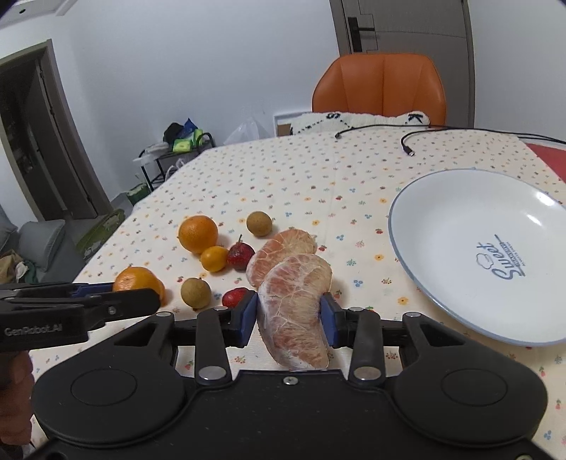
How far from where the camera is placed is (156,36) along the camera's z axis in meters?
1.370

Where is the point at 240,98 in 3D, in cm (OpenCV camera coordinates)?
(-34.8, -93.9, 164.2)

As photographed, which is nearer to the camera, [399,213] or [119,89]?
[399,213]

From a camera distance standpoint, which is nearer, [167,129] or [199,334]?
[199,334]

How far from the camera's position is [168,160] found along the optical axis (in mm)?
1871

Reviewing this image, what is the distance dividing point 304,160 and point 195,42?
5.596ft

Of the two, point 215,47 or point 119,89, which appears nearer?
point 215,47

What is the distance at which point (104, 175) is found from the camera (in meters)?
2.213

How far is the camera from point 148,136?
1938 millimetres

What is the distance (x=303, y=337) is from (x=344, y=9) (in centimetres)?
174.6

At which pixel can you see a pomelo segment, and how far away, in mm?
(295, 304), 118 mm

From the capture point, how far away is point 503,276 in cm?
16.2

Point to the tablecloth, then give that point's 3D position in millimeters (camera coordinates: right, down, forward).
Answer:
(301, 177), at (14, -78, 364)

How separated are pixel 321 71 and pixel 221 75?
67.9cm

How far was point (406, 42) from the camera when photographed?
117.8 centimetres

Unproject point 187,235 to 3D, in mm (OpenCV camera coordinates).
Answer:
(-104, 2, 251)

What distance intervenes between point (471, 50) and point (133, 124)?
265.6 cm

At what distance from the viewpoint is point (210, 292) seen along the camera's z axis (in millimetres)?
208

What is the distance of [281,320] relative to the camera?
0.372 ft

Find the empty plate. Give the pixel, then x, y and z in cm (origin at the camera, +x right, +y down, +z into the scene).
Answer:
(425, 212), at (12.3, -1.9, 22.1)
